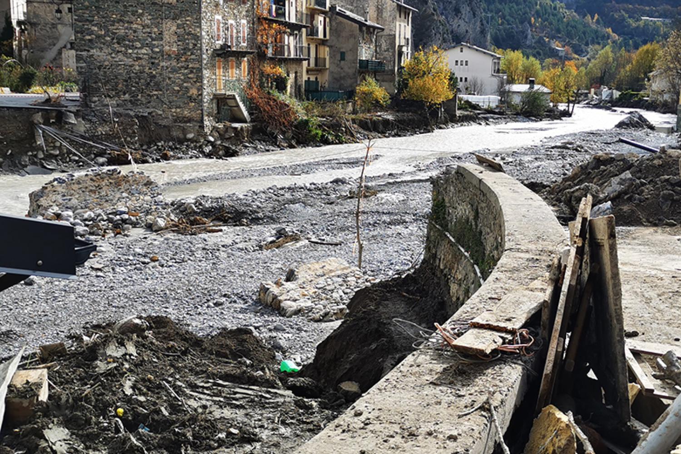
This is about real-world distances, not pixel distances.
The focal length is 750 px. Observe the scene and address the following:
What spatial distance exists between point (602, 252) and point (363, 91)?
158 ft

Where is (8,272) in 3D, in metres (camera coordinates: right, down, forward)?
(-2.09, 0.29, 4.74)

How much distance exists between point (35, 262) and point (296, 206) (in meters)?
18.0

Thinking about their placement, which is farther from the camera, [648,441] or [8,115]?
[8,115]

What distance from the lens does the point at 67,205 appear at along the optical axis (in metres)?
21.7

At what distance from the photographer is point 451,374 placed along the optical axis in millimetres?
4441

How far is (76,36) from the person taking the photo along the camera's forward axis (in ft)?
114

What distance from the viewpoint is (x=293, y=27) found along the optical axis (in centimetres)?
4756

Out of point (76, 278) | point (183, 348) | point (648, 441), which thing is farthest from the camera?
point (76, 278)

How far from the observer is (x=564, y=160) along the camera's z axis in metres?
34.1

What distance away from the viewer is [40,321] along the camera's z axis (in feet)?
39.1

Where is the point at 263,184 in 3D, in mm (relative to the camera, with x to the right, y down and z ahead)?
(-2867, -1589, 27891)

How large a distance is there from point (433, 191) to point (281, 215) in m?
9.68

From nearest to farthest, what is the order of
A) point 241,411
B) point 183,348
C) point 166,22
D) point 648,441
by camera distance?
1. point 648,441
2. point 241,411
3. point 183,348
4. point 166,22

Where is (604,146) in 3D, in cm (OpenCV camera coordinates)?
(1462, -445, 4162)

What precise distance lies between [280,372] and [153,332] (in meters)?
1.61

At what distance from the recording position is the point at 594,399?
5.11m

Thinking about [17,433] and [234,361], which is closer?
[17,433]

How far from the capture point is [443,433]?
3701mm

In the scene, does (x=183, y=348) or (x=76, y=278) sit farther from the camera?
(x=76, y=278)

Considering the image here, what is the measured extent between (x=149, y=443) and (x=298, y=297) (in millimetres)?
6547

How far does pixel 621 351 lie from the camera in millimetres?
4887

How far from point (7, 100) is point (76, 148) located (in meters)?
5.06
